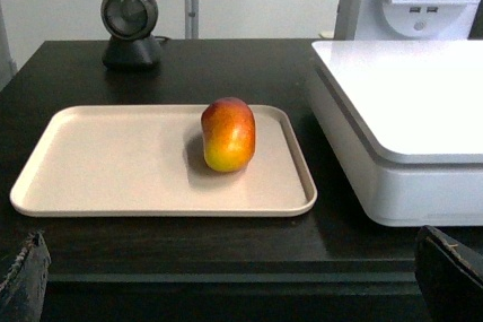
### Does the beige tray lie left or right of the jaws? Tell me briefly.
Looks like left.

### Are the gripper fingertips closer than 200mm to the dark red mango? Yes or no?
no

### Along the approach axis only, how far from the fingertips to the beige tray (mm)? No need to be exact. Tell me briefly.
Roughly 343mm.

